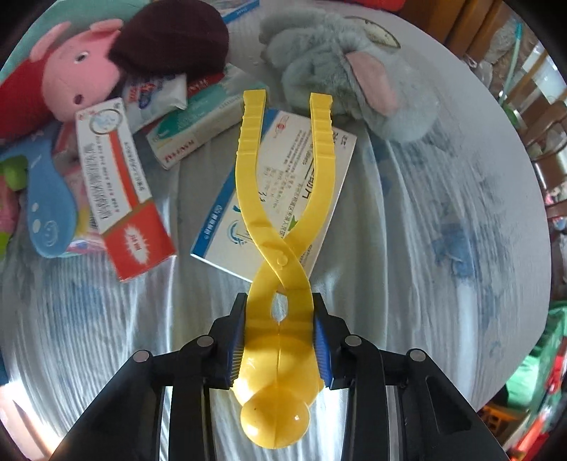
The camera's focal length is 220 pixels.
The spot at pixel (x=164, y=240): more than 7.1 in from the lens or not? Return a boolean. false
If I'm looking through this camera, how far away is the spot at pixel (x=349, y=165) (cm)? 14.7
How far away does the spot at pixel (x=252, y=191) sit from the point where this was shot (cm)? 10.4
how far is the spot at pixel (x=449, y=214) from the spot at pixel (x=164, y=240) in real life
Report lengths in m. 0.216
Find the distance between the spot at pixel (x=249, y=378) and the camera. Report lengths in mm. 83
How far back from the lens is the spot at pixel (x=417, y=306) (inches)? 5.0
